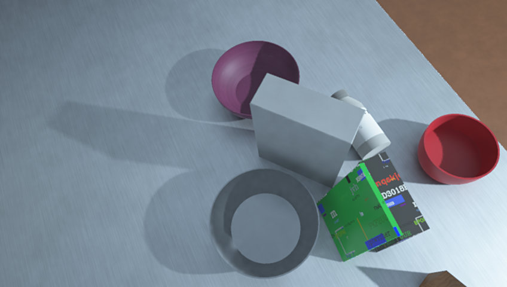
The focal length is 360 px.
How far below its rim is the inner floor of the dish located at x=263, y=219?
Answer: 50 millimetres.
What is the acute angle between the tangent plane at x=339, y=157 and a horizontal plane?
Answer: 90 deg.
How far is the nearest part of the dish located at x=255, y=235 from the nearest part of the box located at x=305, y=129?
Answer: 20 millimetres.
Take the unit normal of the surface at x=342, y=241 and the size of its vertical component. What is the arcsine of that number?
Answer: 19 deg.
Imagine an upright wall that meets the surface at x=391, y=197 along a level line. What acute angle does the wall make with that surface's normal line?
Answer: 0 deg.
